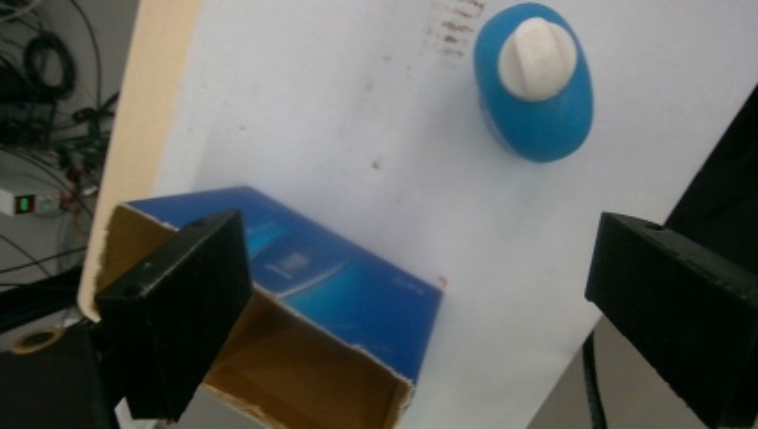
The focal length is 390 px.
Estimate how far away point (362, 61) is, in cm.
37.8
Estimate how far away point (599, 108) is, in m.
0.331
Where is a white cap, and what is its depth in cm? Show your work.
Pixel: (539, 52)
Edges: (505, 45), (569, 77)
Size in pixels = √((569 − 505)² + (77 − 45)²) = 72 px
Actual size ≈ 3.1 cm
Depth = focal length × actual size ÷ size in pixels = 390 × 3.1 ÷ 72 = 16.8 cm
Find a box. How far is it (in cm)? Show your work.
Pixel: (317, 367)
Edges: (215, 393), (308, 220)
Size in pixels = √((308 − 215)² + (393 − 220)²) = 196 px
Actual size ≈ 17.8 cm
Depth = focal length × actual size ÷ size in pixels = 390 × 17.8 ÷ 196 = 35.4 cm
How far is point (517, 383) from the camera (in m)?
0.393
